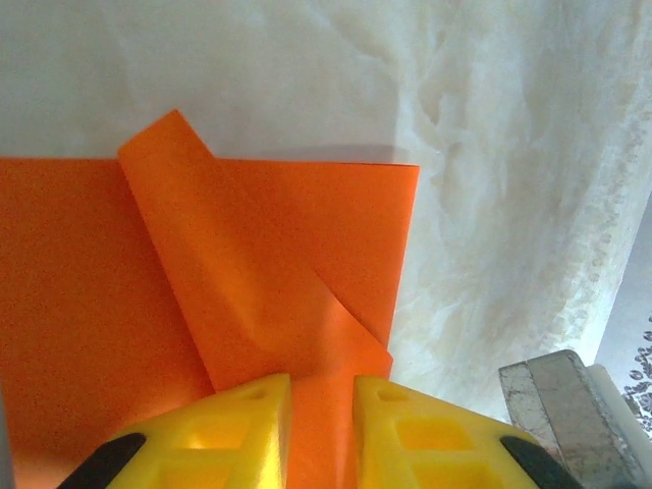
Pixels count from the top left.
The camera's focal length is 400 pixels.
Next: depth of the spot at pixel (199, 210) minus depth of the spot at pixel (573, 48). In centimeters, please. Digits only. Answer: -11.8
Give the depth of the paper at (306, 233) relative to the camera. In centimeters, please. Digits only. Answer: 8.7
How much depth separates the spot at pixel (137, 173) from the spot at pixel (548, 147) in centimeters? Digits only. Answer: 13.5
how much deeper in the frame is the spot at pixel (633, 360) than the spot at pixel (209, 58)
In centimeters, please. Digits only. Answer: 48.4
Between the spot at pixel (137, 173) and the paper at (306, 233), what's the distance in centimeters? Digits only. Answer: 3.7
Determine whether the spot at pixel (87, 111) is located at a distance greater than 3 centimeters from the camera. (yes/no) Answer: yes
